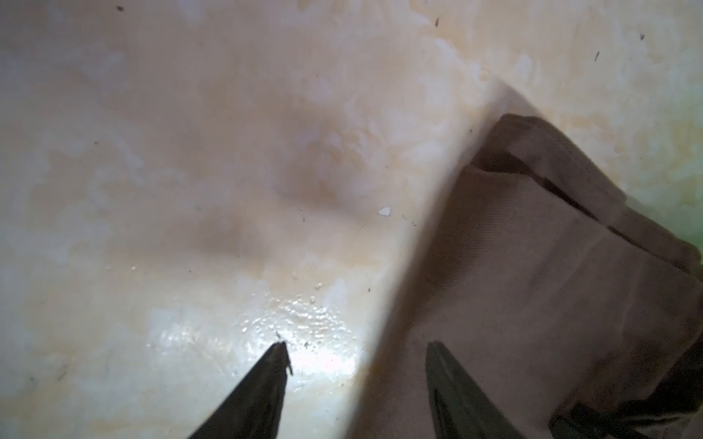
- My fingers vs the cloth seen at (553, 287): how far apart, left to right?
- I'd say 11.5 centimeters right.
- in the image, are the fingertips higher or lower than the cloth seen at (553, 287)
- The fingertips are lower in the image.
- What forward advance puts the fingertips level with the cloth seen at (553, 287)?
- 4.8 centimeters.
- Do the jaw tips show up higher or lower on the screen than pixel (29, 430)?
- In the camera image, the jaw tips appear higher than pixel (29, 430).
